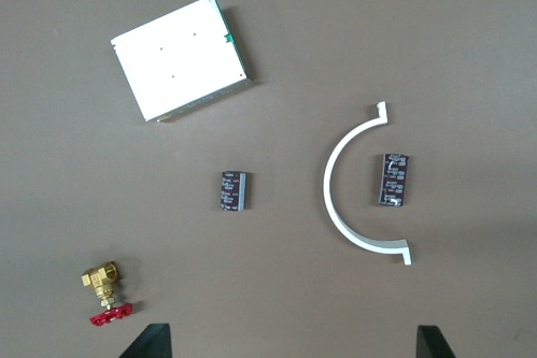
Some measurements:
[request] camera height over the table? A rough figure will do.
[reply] The camera is at 0.52 meters.
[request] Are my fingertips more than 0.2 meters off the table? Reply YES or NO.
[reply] YES
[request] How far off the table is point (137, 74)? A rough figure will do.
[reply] It's 0.04 meters up.
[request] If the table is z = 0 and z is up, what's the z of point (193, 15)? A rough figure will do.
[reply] Its height is 0.04 meters.
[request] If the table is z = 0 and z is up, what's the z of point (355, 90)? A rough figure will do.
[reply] Its height is 0.00 meters.
